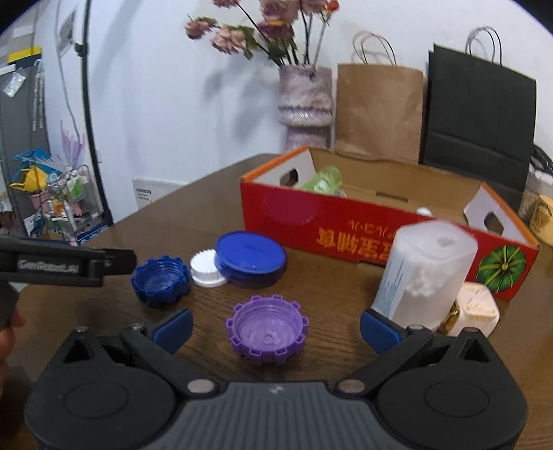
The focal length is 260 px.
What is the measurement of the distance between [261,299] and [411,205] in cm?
33.4

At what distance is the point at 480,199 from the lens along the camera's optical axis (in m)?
0.31

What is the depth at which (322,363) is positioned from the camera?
0.531ft

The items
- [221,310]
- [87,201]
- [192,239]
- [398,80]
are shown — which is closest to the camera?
[221,310]

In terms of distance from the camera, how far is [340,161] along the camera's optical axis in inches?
16.60

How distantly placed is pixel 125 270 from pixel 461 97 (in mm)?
594

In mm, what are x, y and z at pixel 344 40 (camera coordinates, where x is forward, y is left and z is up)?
(463, -164, 519)

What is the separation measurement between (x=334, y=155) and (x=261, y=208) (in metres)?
0.23

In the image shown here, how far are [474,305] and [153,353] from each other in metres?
0.21

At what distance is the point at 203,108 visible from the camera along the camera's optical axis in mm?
742

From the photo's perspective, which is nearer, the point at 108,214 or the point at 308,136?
the point at 308,136

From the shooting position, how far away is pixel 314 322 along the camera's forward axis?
19.3 centimetres

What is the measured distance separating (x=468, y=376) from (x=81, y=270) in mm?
164

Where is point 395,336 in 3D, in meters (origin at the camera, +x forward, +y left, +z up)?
(0.094, -0.048, -0.036)

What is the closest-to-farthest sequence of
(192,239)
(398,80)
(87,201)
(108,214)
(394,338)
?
1. (394,338)
2. (192,239)
3. (398,80)
4. (108,214)
5. (87,201)

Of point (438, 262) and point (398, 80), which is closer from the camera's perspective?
point (438, 262)

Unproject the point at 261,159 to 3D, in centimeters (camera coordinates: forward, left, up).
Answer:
(62.9, 4.2, 23.1)

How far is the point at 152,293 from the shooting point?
19.0cm

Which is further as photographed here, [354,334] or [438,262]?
[354,334]

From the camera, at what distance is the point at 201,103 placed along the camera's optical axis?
735 mm

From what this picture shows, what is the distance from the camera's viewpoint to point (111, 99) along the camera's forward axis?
0.90 meters

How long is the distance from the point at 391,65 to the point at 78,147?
1.78 m

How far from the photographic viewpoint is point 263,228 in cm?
28.0
